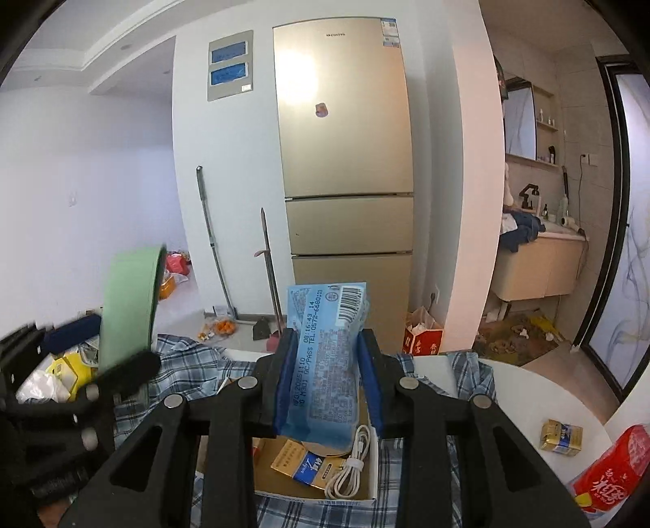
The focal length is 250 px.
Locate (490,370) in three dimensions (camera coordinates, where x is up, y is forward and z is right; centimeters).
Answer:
(-17.7, 34.8, 29.8)

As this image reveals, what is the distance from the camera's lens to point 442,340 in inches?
50.97

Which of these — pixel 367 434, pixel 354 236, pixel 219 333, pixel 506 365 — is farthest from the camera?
pixel 219 333

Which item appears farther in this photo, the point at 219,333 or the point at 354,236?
the point at 219,333

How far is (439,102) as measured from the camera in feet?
3.32

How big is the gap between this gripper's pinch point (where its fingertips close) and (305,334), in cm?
2.7

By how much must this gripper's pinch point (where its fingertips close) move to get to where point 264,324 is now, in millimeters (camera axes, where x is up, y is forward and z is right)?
(-365, 1681, -450)

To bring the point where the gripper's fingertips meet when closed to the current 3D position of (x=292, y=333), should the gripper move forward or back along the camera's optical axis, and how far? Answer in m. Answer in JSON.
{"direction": "back", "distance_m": 0.021}

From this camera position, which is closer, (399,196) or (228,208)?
(399,196)

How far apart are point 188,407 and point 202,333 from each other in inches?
75.56

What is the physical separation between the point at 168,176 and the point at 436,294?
3.42m

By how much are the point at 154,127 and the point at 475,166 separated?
3.53m

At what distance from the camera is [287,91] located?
0.80 m

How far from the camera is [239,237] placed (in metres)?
1.62

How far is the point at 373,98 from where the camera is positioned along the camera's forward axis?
30.89 inches

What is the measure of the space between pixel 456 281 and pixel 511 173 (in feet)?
2.97

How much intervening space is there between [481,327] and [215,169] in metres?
2.17

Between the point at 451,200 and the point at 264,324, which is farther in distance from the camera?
the point at 264,324

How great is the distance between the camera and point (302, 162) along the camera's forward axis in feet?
3.01

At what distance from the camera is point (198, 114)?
1.28 m

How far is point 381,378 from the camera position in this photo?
0.08 m

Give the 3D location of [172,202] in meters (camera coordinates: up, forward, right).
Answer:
(0.941, 2.890, -2.092)

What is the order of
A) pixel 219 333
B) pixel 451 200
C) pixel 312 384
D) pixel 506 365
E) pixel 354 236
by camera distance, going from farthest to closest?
pixel 219 333
pixel 451 200
pixel 354 236
pixel 506 365
pixel 312 384

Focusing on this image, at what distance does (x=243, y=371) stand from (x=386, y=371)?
1.377 ft

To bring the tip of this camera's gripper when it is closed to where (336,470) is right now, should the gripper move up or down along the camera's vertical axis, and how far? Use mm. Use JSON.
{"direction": "down", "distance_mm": 215}

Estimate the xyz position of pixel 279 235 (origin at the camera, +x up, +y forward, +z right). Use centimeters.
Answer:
(22.9, 158.9, -28.9)

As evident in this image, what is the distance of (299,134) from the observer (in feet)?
2.86
